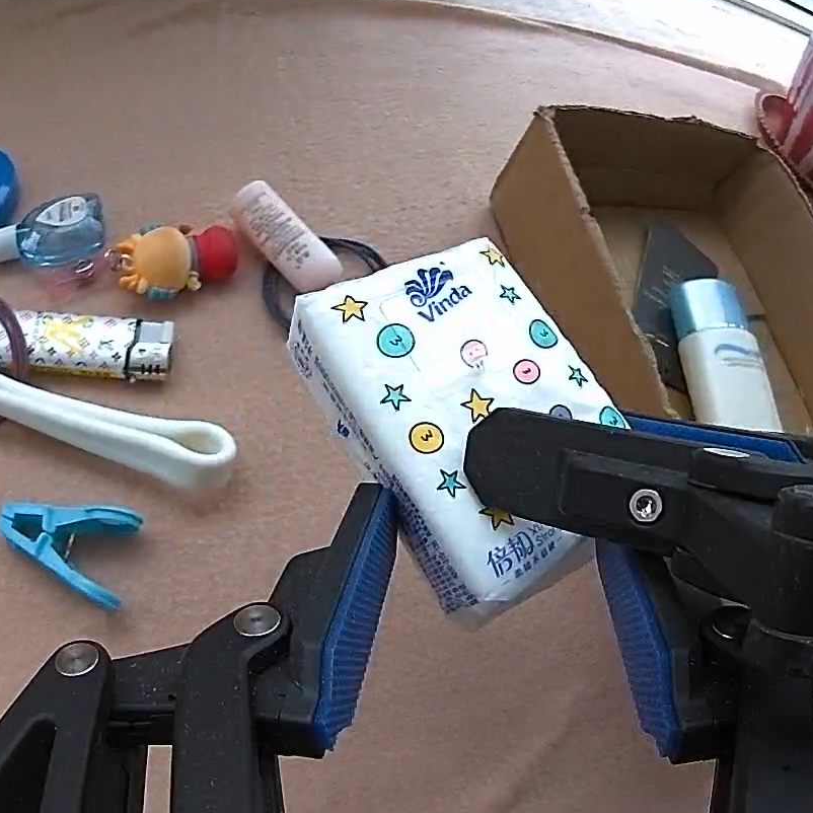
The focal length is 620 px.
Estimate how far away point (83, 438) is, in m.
0.169
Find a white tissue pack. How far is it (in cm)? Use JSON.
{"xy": [411, 352], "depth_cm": 11.9}
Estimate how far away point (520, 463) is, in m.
0.099
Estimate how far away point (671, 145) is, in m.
0.316
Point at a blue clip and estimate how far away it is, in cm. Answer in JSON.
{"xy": [39, 530], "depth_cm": 15.3}
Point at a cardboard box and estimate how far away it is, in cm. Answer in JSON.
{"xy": [686, 159], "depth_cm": 33.0}
